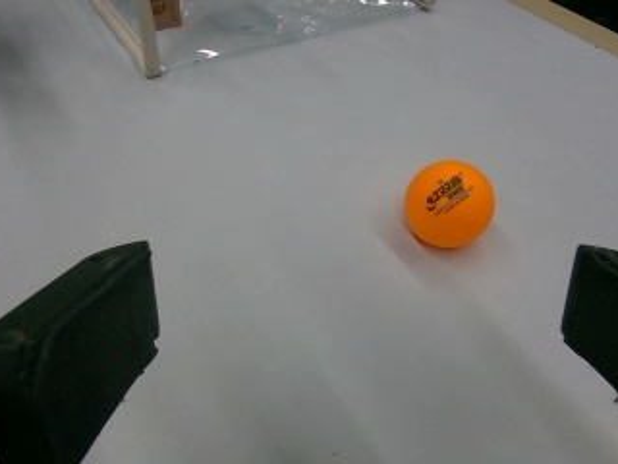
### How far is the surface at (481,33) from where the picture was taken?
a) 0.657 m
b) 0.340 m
b

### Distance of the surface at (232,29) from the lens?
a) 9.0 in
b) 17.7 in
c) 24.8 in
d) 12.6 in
d

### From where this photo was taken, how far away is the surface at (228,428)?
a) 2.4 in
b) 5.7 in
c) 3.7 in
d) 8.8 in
b

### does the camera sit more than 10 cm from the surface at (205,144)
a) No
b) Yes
b

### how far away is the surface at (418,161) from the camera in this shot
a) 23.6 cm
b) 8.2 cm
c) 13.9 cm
a

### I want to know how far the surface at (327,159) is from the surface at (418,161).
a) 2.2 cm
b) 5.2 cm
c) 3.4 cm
b

